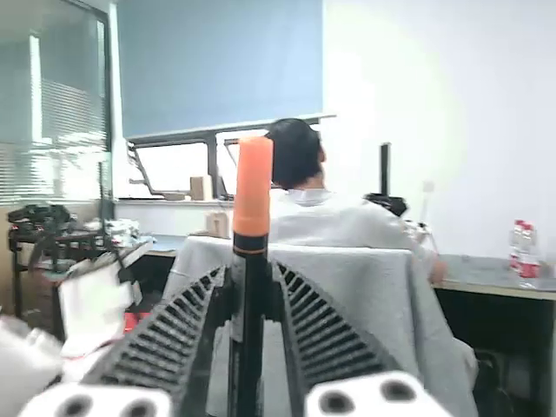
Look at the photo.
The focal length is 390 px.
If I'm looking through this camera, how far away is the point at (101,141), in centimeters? 296.0 centimeters
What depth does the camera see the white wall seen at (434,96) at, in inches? 74.1 inches
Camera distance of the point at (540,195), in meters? 1.666 meters
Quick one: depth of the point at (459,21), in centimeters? 180.5 centimeters
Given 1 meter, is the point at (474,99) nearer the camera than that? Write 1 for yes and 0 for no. 0
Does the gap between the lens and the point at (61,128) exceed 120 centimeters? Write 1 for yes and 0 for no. 1
